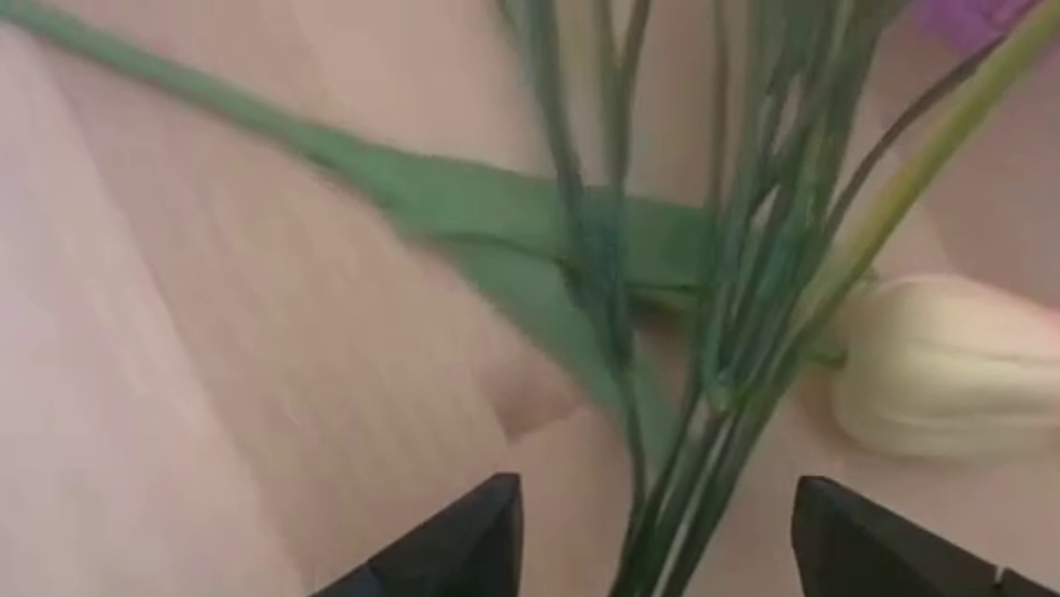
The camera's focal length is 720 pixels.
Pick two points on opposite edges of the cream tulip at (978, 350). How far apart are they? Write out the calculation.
True size: about 3.2 cm
Endpoints: (978, 283), (978, 459)
Size in pixels = 459 - 283 = 176 px
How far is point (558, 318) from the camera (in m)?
0.136
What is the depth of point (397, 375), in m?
0.135
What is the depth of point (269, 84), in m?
0.137
